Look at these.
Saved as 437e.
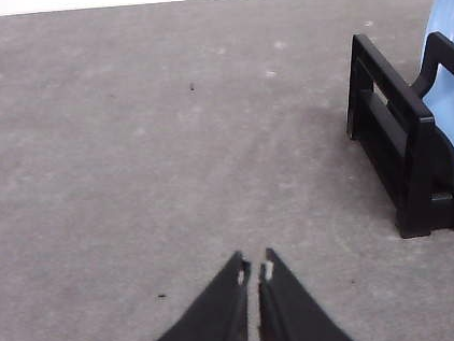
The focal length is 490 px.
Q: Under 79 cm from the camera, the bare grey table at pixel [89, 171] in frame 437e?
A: Yes
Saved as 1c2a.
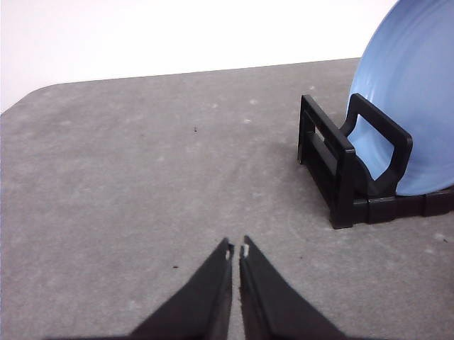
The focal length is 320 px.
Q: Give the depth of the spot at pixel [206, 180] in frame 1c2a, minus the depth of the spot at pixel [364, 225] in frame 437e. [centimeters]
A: 6.7
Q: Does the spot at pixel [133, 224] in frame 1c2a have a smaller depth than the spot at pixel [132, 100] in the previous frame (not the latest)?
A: Yes
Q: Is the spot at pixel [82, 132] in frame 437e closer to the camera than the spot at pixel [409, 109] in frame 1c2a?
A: No
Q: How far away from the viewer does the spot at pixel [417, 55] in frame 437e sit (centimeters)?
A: 47.2
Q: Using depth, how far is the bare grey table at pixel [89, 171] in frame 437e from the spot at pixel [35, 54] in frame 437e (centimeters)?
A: 26.9
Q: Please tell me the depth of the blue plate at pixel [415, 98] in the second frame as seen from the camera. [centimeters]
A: 31.9
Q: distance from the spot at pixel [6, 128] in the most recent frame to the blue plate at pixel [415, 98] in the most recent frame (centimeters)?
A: 57.3
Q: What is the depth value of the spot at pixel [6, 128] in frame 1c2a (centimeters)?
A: 51.2
